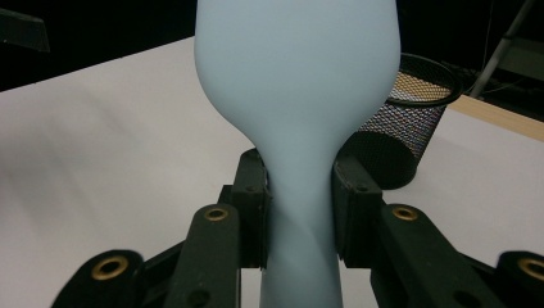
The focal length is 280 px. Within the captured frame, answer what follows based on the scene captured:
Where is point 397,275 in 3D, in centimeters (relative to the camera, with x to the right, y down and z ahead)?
(2.9, 2.8, 6.3)

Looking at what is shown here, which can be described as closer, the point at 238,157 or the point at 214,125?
the point at 238,157

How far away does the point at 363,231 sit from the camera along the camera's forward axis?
0.08m

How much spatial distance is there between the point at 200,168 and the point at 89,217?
0.10 meters

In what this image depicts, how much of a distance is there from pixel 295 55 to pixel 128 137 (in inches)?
11.34

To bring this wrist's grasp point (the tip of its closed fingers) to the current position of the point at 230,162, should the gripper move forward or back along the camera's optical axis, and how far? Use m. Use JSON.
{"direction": "forward", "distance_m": 0.174}

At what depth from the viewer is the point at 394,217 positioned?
0.07 metres

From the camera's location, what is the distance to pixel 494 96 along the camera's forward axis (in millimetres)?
1574

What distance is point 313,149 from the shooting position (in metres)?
0.09

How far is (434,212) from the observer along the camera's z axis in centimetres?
24.3

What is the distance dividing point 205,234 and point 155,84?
0.39m

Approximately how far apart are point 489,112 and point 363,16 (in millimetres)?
427

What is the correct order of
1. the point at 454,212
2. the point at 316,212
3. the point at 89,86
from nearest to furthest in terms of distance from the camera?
the point at 316,212, the point at 454,212, the point at 89,86

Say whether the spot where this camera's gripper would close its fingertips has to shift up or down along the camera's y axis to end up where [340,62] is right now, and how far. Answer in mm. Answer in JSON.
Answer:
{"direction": "up", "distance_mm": 32}

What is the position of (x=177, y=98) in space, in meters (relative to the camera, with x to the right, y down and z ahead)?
(-0.126, -0.074, 0.373)

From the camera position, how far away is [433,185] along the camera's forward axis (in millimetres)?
266

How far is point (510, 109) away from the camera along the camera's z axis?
1.48m

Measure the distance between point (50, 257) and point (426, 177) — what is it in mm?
330

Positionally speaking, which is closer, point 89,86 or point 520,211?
point 520,211

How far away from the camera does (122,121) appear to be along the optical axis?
0.34 m

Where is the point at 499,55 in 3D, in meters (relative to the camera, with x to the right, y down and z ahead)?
(1.040, -0.445, 1.261)

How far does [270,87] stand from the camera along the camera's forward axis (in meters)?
0.08

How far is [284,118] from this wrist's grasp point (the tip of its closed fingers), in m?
0.03

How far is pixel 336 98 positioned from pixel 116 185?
0.25 m

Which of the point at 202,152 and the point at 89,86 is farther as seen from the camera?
the point at 89,86

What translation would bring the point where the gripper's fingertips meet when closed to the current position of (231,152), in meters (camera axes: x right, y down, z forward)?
(-0.051, -0.008, 0.184)

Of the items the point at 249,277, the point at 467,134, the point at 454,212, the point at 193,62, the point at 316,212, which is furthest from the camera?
the point at 193,62
